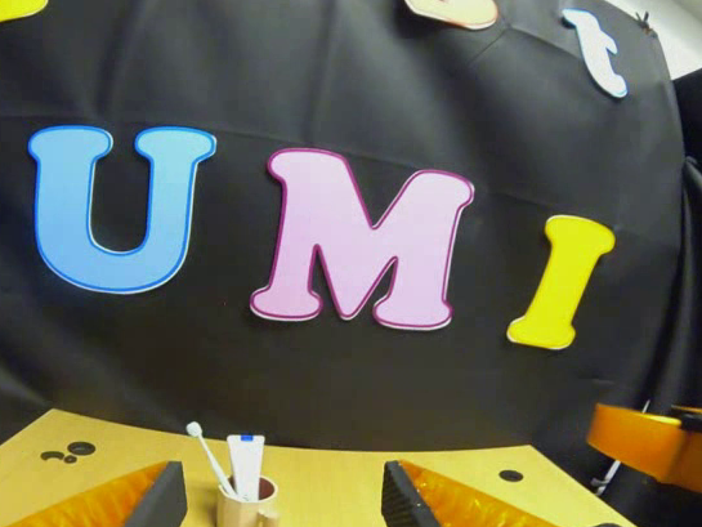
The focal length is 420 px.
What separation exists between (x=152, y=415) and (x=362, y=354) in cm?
43.0

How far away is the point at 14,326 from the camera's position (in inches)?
22.02

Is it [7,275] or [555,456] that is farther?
[555,456]

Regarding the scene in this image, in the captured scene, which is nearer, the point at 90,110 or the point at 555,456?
the point at 90,110

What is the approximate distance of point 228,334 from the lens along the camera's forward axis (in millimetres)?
665

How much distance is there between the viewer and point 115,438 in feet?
2.037

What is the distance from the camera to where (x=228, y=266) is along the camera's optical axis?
645 mm

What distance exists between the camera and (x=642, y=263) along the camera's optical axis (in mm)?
807

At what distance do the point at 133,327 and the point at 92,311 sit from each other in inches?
3.27

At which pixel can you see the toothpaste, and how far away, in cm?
[245, 456], 47.2 cm

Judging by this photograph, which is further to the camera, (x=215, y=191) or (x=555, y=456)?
(x=555, y=456)

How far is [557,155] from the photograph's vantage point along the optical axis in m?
0.738

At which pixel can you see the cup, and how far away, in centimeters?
(245, 521), 43.2 centimeters

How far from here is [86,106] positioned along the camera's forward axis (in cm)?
56.7

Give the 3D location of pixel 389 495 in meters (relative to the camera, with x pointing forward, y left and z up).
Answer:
(0.139, -0.019, -0.103)

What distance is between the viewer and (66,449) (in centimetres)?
53.0

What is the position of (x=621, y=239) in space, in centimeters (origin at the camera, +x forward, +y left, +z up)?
(78.8, -61.7, 7.0)

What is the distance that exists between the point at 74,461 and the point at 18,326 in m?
0.301

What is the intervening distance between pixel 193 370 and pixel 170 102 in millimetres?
539
